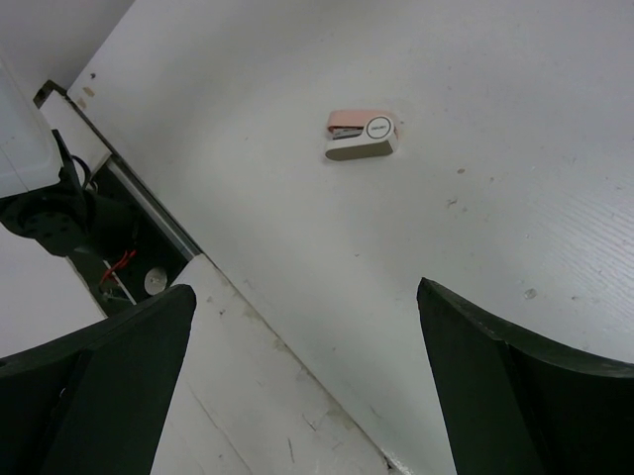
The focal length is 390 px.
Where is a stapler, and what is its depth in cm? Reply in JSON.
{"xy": [364, 134], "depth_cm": 33.0}
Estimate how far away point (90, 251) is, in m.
0.408
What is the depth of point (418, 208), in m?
0.324
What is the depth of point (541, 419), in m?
0.067
